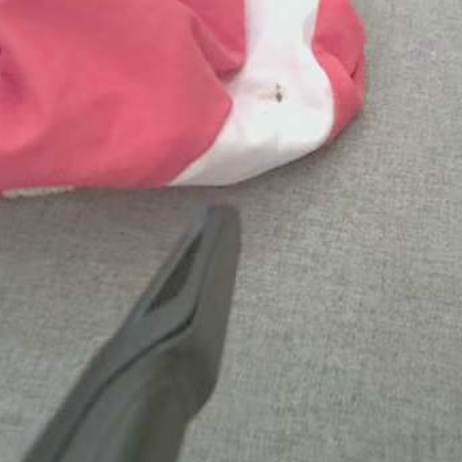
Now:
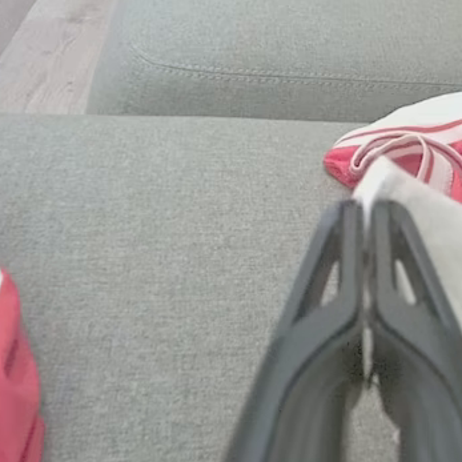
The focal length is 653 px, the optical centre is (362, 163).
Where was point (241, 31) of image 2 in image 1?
out of view
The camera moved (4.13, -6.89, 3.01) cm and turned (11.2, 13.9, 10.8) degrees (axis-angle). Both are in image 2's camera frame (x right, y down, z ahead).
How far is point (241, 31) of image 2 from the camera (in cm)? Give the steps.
Match in image 1: out of view, so can't triangulate
Depth ≈ 60.2 cm
